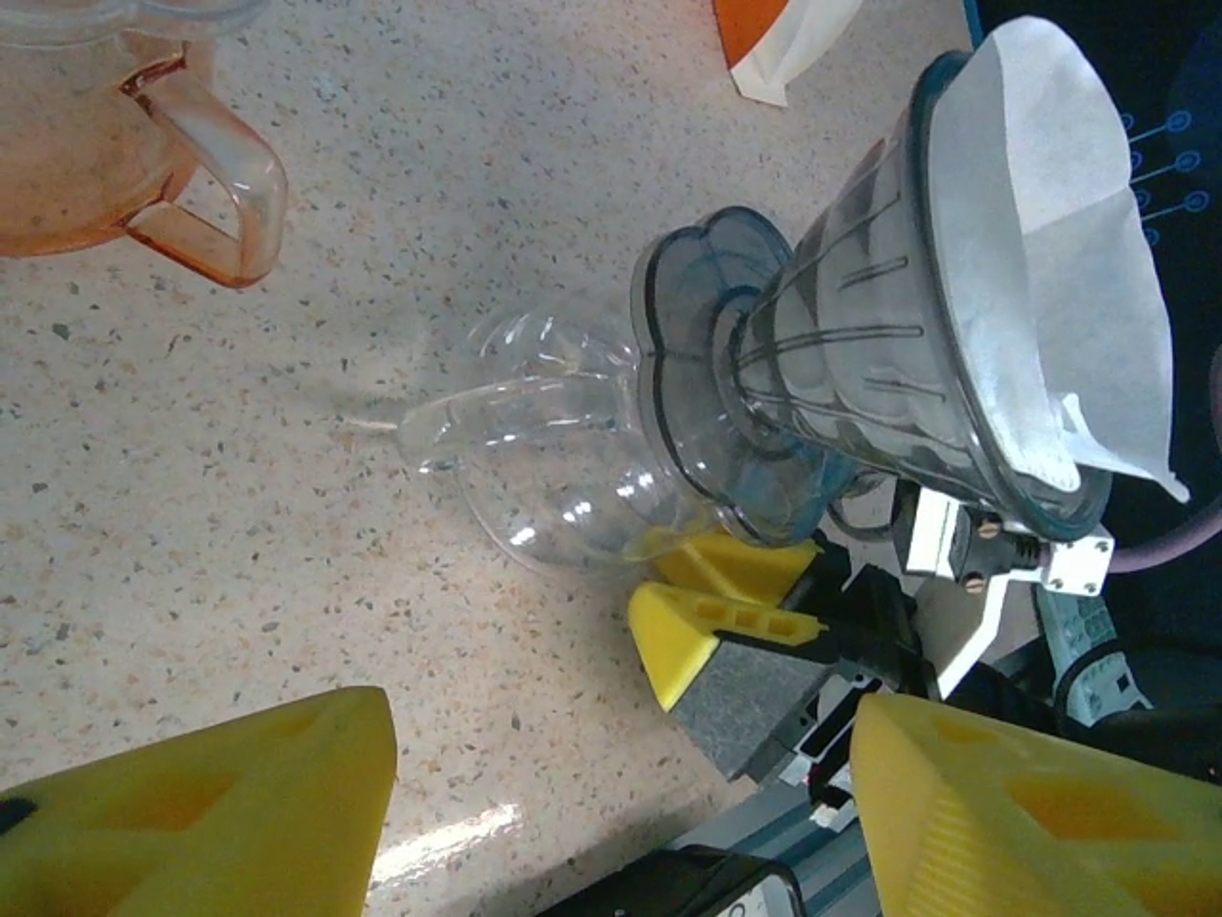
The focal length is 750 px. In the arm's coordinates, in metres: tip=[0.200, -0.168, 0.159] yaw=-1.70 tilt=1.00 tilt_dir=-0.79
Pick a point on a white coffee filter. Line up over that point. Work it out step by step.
White coffee filter: pixel (1070, 249)
Where the gripper would land: (242, 685)
Offset right in the image ≈ 0.109 m
Offset up in the image ≈ 0.098 m
Image right, in the arm's axes = (cos(yaw), sin(yaw)) = (cos(-1.70), sin(-1.70)) = (-0.129, -0.992)
Image up, in the arm's axes = (-sin(yaw), cos(yaw)) = (0.992, -0.129)
Move = offset right × image right + offset up × image up = 0.109 × (-0.129, -0.992) + 0.098 × (0.992, -0.129) = (0.083, -0.121) m
New position = tip + move = (0.200, -0.168) + (0.083, -0.121) = (0.283, -0.289) m
Distance to move = √(0.083² + (-0.121)²) = 0.147 m
Lined up before moving (within 0.02 m)? 0.147 ≥ 0.02, so no
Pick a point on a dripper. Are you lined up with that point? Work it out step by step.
Dripper: pixel (879, 344)
Where the gripper would land: (242, 685)
Offset right in the image ≈ 0.056 m
Offset up in the image ≈ 0.066 m
Image right, in the arm's axes = (cos(yaw), sin(yaw)) = (cos(-1.70), sin(-1.70)) = (-0.129, -0.992)
Image up, in the arm's axes = (-sin(yaw), cos(yaw)) = (0.992, -0.129)
Move = offset right × image right + offset up × image up = 0.056 × (-0.129, -0.992) + 0.066 × (0.992, -0.129) = (0.058, -0.064) m
New position = tip + move = (0.200, -0.168) + (0.058, -0.064) = (0.258, -0.232) m
Distance to move = √(0.058² + (-0.064)²) = 0.086 m
Lined up (within 0.02 m)? 0.086 ≥ 0.02, so no
